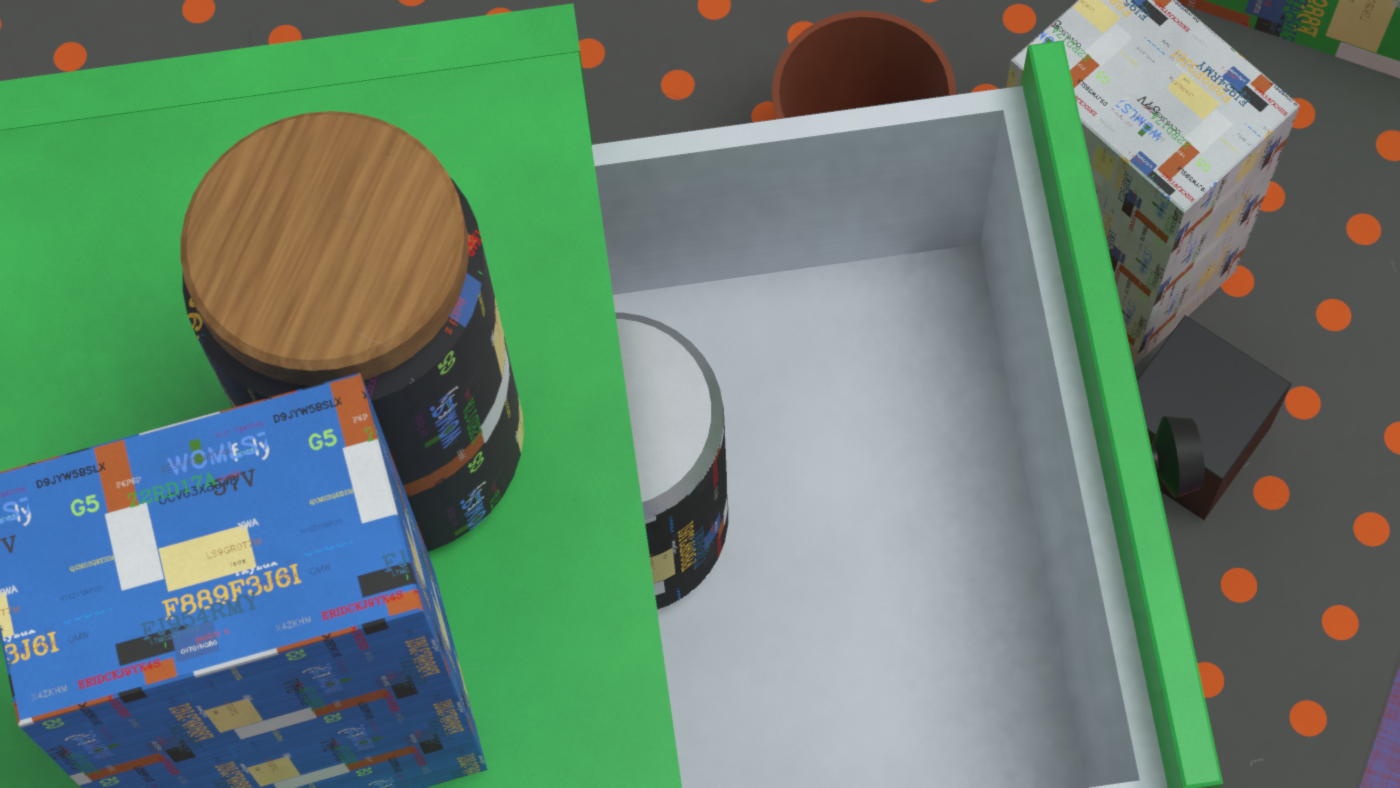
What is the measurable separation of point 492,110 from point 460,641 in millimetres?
177

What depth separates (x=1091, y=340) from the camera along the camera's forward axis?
868 millimetres

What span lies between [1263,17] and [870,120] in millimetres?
386

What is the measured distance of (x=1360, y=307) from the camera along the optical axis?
120.9 centimetres

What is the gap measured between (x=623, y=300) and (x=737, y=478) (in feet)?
0.27

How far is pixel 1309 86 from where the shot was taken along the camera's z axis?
1249 millimetres

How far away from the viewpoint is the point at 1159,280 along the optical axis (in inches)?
43.85

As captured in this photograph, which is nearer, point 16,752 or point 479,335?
point 479,335

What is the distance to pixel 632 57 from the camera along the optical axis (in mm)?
1263

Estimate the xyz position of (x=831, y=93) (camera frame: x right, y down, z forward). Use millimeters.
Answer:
(58, -133, 1212)

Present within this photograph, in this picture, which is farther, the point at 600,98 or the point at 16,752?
the point at 600,98

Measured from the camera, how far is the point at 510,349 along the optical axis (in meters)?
0.85

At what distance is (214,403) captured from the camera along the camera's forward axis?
84.6 centimetres

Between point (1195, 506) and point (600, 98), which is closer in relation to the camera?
point (1195, 506)

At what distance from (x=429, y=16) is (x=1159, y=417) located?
392 millimetres

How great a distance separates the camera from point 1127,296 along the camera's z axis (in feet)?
3.77

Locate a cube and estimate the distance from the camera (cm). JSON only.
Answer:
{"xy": [1215, 402], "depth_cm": 113.8}

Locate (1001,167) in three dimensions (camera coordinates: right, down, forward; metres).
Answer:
(0.105, -0.079, 0.949)
